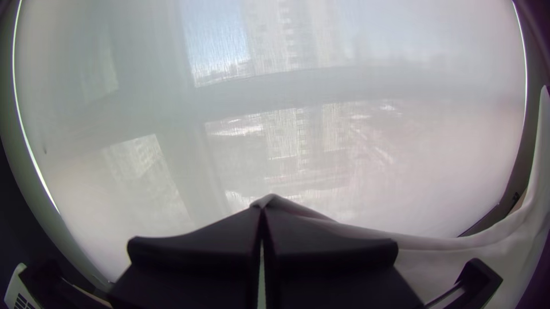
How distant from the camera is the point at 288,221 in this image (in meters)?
0.072

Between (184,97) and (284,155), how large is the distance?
18.5 cm

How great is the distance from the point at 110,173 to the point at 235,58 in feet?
1.154

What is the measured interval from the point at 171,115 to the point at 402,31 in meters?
0.423

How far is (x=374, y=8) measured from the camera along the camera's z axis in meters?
0.209

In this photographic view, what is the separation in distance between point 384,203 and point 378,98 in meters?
0.219

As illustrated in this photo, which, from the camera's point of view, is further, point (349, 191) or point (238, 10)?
point (349, 191)

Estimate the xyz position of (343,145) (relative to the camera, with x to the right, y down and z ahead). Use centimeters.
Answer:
(13.4, -2.1, 30.3)

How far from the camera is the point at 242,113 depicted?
0.953 ft

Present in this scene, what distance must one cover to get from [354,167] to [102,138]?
496mm

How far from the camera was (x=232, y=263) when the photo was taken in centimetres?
3.8

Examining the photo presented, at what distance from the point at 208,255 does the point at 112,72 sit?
0.386m

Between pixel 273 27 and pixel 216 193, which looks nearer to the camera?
pixel 273 27

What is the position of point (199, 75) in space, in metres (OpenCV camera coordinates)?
(-0.093, -0.125, 0.268)

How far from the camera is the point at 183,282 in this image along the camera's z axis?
36 mm

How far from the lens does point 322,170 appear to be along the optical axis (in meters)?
0.321

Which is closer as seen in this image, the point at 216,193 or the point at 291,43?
the point at 291,43

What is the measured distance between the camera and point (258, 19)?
0.768 ft

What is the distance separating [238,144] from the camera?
0.310m

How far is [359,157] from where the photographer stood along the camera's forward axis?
0.310m

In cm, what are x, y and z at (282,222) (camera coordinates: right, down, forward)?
(0.8, 2.4, 7.1)
